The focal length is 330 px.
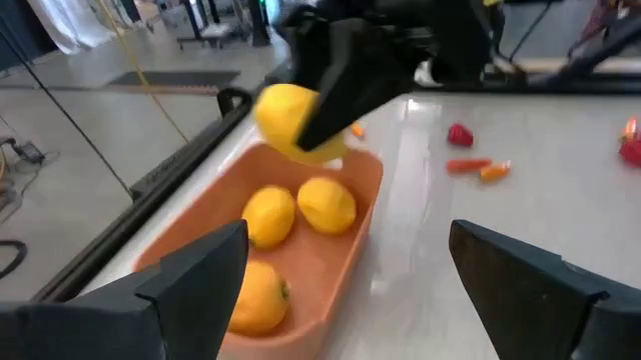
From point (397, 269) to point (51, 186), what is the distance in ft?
8.17

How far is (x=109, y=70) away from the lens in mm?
3829

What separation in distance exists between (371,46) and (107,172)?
2390mm

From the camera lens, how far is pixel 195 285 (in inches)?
2.82

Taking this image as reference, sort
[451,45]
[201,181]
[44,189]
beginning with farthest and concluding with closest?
[44,189] → [201,181] → [451,45]

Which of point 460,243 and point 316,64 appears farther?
point 316,64

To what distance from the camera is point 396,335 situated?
0.25m

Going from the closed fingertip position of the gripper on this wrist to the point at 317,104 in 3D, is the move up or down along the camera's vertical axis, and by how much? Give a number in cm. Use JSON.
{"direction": "up", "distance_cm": 6.4}

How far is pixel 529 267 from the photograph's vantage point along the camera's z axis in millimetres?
73

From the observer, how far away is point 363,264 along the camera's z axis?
1.012 feet

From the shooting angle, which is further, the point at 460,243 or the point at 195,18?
the point at 195,18

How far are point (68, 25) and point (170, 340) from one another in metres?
5.74

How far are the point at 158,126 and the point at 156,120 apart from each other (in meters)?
0.12

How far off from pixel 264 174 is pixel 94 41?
563.6 cm

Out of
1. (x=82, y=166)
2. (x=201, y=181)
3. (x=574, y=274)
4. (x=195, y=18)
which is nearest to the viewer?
(x=574, y=274)

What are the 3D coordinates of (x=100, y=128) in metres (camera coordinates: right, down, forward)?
(-1.822, -0.446, 2.632)

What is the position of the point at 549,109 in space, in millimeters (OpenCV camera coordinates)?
(344, -112, 489)

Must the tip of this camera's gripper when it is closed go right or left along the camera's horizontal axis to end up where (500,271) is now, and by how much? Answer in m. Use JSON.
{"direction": "right", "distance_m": 0.035}

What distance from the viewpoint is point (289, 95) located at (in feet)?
0.67

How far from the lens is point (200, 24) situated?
4383 millimetres

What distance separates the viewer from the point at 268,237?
31.6 centimetres

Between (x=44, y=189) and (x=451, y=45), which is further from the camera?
(x=44, y=189)

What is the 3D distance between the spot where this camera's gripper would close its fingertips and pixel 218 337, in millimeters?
50

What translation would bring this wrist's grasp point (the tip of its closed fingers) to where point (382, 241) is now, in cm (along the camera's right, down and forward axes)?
(4.9, 4.0, 21.8)

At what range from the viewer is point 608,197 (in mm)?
339

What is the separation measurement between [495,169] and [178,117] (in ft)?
8.84

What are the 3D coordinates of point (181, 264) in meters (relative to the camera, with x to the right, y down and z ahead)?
(-0.032, 0.018, 0.073)
